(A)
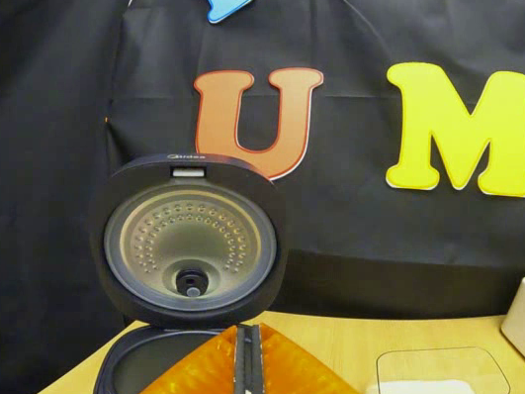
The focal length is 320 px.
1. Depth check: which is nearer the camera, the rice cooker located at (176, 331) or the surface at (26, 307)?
rice cooker located at (176, 331)
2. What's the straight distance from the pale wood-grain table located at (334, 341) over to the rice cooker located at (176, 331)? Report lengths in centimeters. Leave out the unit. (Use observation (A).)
33
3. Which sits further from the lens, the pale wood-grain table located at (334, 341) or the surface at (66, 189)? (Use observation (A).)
surface at (66, 189)
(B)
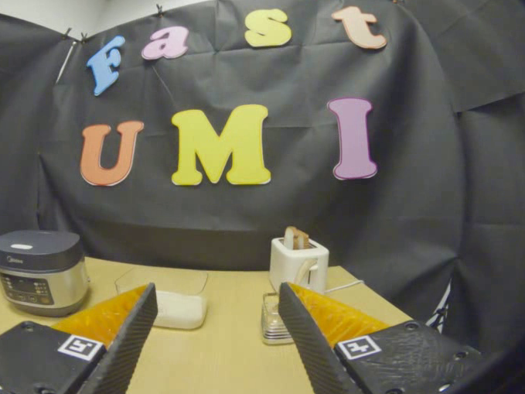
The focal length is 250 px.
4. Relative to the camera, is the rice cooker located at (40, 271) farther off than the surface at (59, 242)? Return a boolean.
False
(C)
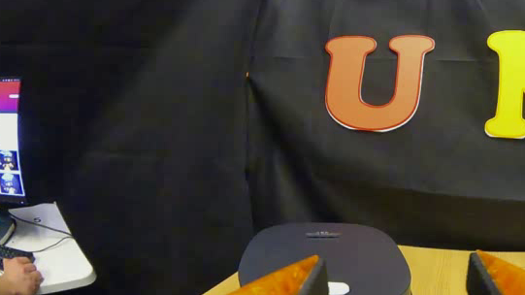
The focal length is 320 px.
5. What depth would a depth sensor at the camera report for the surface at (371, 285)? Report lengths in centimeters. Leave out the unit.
28
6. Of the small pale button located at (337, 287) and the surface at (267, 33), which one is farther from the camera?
surface at (267, 33)
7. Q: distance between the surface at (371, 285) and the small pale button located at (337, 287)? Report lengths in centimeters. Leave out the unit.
4
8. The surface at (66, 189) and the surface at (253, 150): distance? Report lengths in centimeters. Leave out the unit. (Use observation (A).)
49
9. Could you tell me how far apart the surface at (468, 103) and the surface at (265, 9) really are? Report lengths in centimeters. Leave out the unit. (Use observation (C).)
71
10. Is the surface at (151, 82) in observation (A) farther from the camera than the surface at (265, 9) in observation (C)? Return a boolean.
False
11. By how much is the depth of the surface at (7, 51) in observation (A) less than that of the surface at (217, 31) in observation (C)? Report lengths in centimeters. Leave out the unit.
39
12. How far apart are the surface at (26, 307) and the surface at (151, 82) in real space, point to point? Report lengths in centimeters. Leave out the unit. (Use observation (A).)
77
